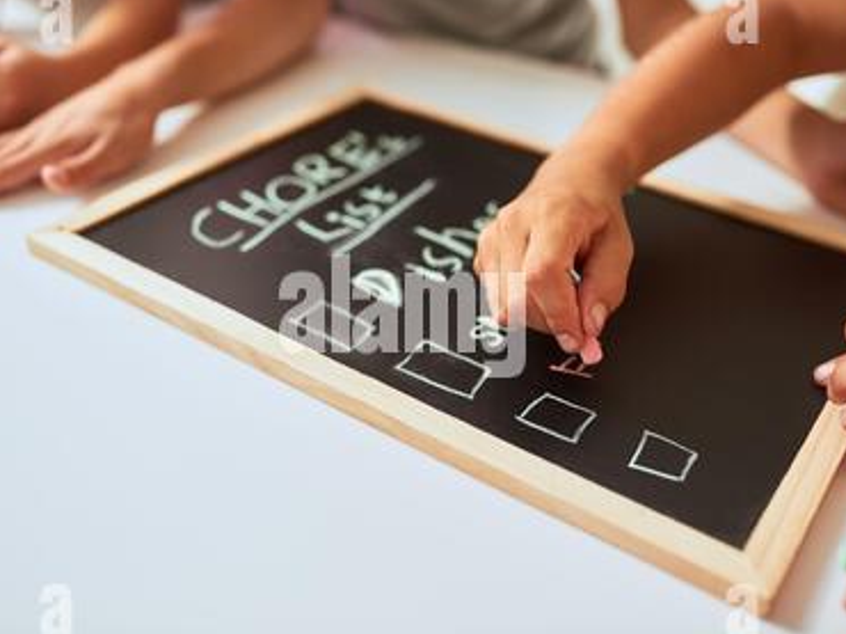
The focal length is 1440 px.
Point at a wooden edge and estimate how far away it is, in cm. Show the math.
Location: (412, 422)
Endpoints: (35, 236), (748, 580)
Apparent size = sqrt((748 - 35)**2 + (580 - 236)**2) = 792 px
Real size ~ 38.0 cm
Depth = focal length * real size / apparent size = 1440 * 38.0 / 792 = 69.1 cm
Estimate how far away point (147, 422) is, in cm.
71.3
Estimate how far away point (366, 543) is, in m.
0.66
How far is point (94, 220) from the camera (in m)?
0.82
